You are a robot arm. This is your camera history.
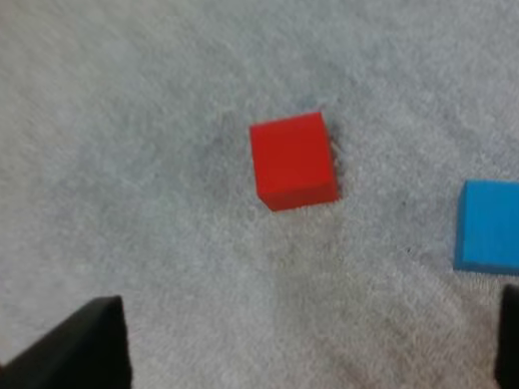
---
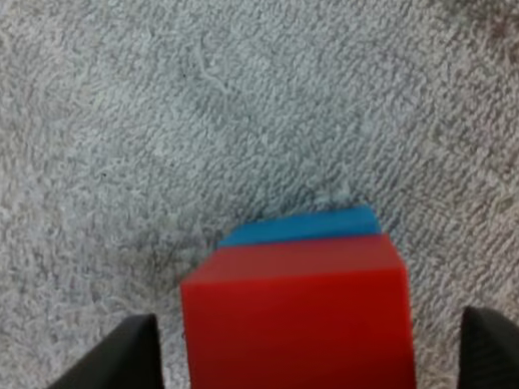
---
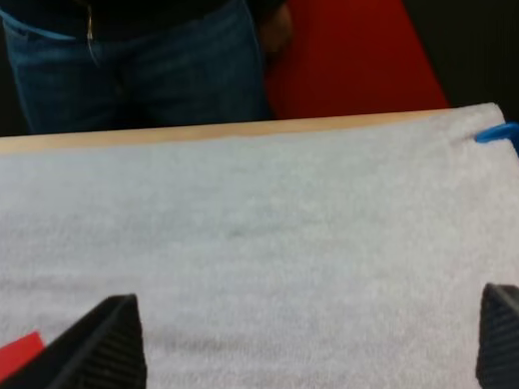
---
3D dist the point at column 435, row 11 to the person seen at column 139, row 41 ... 0.46 meters.
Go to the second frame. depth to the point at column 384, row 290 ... 0.10 meters.
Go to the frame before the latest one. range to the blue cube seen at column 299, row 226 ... 0.15 meters.
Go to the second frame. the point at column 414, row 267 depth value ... 0.17 meters.
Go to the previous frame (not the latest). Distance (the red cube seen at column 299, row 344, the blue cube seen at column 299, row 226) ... 0.05 meters.
